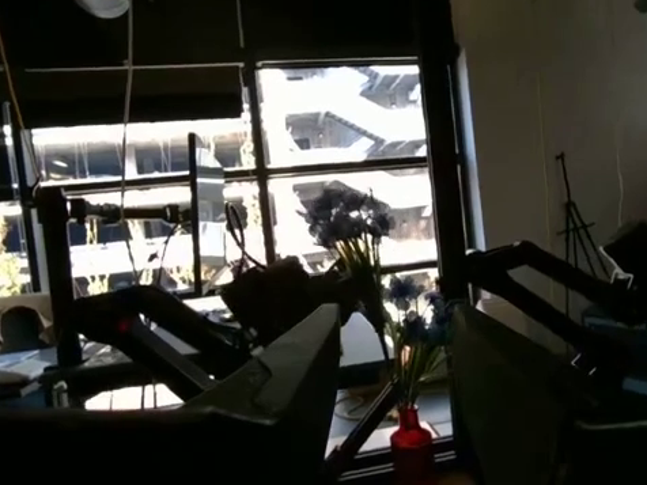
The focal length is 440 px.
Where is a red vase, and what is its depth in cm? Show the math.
Pixel: (412, 438)
Edges: (392, 448), (431, 444)
Span in the image = √((431 - 392)² + (448 - 444)²) = 39 px
Physical span ≈ 5.6 cm
Depth = focal length × physical span / span in the image = 440 × 5.6 / 39 = 63.2 cm
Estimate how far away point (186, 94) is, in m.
3.09
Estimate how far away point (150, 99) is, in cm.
304.1
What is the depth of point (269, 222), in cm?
330.4
